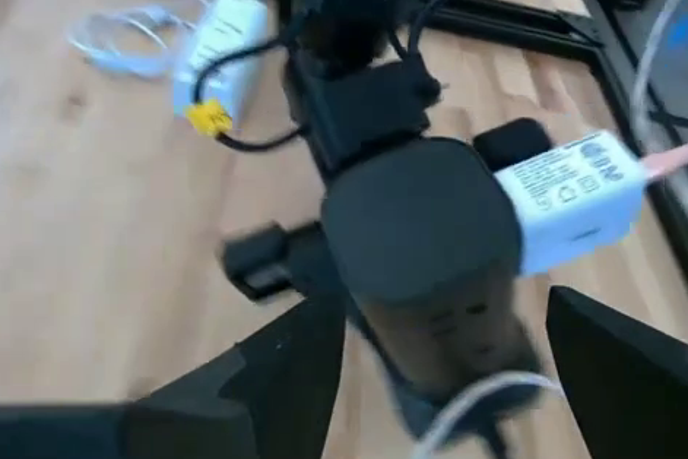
What lateral correction lines the TCP up with the white adapter, in centimetres? No need to be exact. Digits only. Use signs: + is left. -> -4
In 3D, how far are the fingertips from the thin white USB lead, in centimetres? No need to be exact. Digits only. -> 12
How far must I push the gripper forward so the fingertips line up with the white adapter, in centimetres? No need to be exact. Digits only. -> 5
What vertical jog, in the gripper frame, puts the fingertips in line with the white adapter, in centimetres? No need to be exact. Digits only. Positive means down. -> -1
